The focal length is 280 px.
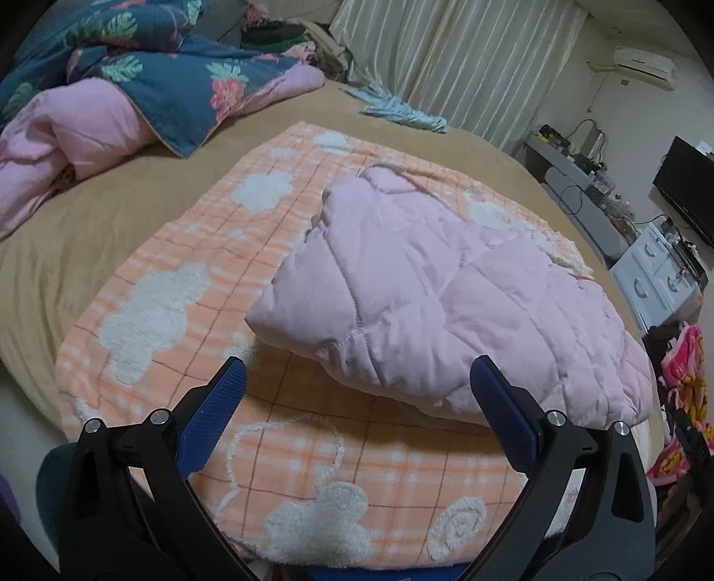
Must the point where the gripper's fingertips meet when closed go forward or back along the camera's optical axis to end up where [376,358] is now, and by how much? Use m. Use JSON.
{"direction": "forward", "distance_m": 0.028}

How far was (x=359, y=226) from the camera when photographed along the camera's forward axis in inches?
7.64

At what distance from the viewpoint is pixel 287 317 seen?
151 mm

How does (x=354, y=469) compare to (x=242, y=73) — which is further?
(x=242, y=73)

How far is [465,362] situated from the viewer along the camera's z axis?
17.1 cm

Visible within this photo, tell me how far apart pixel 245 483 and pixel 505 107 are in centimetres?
316.3

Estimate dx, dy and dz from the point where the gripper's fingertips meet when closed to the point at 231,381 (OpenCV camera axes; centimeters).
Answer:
(-4.9, 0.3, -3.5)

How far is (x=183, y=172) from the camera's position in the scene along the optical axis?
1.302ft

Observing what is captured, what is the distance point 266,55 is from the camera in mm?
832

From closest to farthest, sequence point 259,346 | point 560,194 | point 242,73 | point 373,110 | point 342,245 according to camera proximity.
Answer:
point 342,245
point 259,346
point 242,73
point 373,110
point 560,194

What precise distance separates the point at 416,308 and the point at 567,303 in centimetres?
21.7

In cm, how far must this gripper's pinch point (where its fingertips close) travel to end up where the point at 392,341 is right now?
3.7

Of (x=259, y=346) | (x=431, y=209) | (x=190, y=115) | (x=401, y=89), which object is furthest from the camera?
(x=401, y=89)

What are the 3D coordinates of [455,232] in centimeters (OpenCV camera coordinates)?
(10.8, -5.7, 28.4)

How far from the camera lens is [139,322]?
199 millimetres

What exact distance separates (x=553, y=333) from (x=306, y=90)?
1.300 meters

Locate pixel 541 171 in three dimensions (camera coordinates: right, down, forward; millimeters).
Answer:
(1897, -1152, 2181)

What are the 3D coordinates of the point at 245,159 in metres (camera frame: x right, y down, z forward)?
(-0.220, -0.247, 0.472)

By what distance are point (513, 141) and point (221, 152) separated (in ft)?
9.714

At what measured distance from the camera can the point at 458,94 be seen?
82.80 inches

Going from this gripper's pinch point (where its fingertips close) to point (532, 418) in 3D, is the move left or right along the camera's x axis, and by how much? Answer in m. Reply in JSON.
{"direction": "right", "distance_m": 0.055}

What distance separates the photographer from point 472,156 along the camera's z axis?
1004 mm

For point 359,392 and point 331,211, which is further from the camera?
point 359,392

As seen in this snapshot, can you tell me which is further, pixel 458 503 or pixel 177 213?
pixel 177 213

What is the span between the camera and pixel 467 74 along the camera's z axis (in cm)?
192.4

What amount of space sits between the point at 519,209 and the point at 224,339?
31.39 inches

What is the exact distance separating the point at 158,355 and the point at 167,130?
464 millimetres
